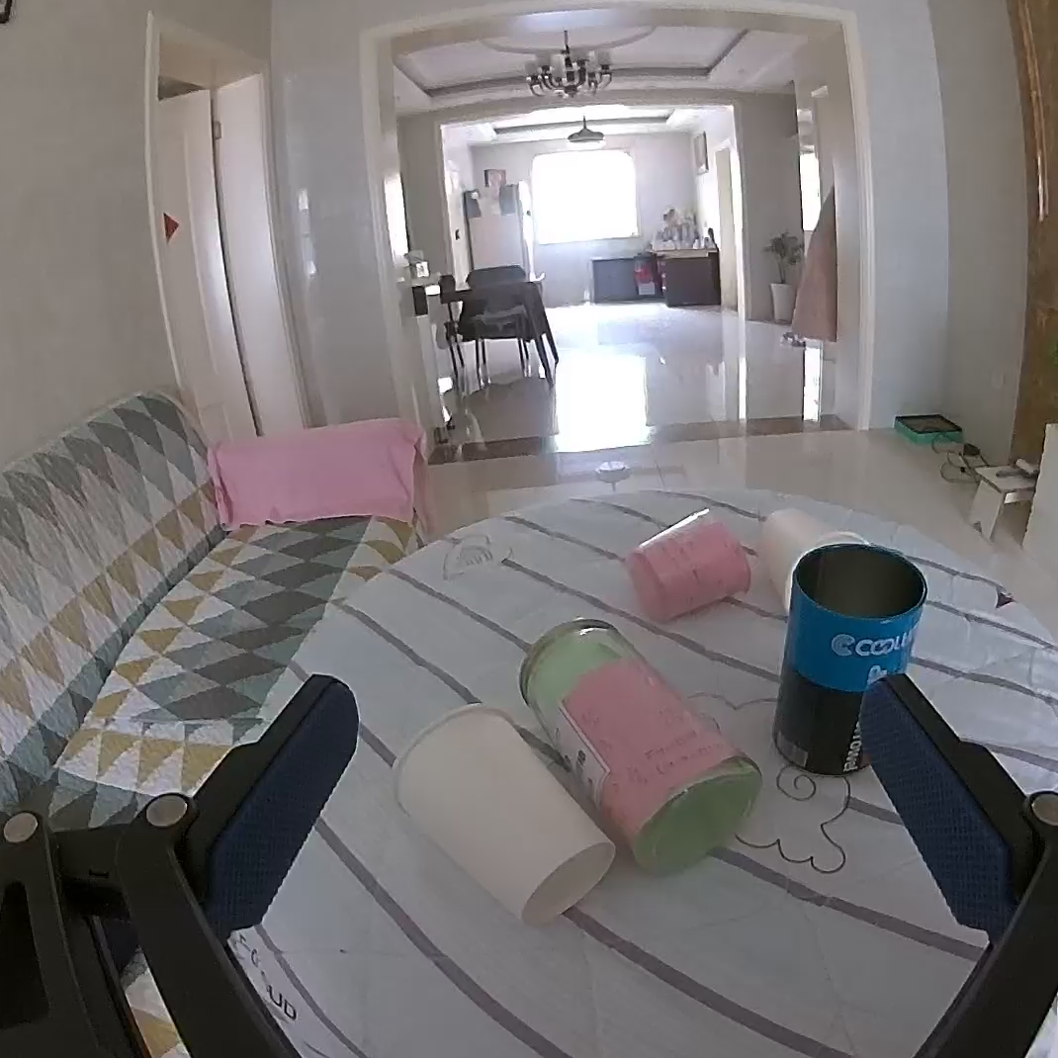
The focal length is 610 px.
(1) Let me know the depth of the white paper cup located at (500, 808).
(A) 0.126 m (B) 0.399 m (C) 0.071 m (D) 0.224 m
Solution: D
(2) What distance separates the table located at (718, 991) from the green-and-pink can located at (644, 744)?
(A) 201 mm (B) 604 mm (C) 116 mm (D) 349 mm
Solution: C
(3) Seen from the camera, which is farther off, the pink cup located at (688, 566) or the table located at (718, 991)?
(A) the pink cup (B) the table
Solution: A
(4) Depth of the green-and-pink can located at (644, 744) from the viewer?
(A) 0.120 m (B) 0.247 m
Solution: B
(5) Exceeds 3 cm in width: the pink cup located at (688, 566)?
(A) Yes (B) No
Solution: A
